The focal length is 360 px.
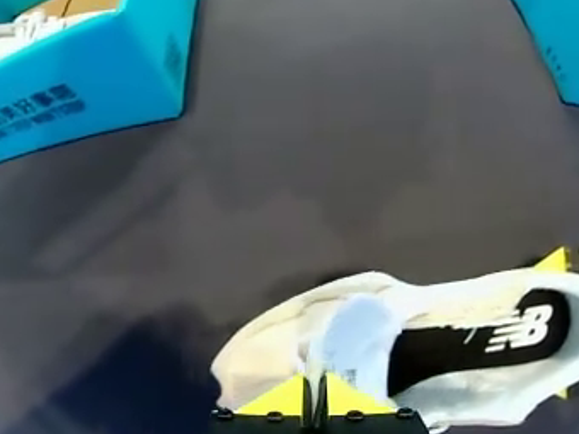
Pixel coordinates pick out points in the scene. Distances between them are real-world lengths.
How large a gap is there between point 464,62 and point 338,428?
1.212 feet

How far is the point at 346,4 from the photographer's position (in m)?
0.352

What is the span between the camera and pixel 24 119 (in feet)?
0.897

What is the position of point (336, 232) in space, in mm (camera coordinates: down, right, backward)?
(12, 37, -287)

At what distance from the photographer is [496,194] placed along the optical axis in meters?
0.285

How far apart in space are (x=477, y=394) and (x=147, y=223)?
29.4 cm

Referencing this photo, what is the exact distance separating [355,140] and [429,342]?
17.9cm

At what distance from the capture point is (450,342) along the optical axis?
0.227m

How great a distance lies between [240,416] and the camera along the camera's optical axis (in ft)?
0.290

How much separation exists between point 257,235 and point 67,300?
19.7 cm

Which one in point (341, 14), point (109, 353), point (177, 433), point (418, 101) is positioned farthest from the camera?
point (341, 14)

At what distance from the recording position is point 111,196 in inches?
12.24

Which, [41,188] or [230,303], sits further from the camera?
[41,188]

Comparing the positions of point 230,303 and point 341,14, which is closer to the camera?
point 230,303

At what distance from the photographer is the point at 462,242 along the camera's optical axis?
277 millimetres

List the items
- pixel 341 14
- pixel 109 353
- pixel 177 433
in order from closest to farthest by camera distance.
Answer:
pixel 177 433
pixel 109 353
pixel 341 14

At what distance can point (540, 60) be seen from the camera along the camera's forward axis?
322 mm

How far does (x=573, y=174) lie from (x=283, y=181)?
0.295 m

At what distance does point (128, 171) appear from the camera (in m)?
0.316

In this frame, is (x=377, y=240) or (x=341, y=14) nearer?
(x=377, y=240)

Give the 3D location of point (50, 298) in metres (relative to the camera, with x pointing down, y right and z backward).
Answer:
(0.075, -0.237, -0.291)

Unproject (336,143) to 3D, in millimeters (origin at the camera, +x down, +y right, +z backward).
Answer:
(-64, 40, -307)

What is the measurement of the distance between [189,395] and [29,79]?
29.4 cm
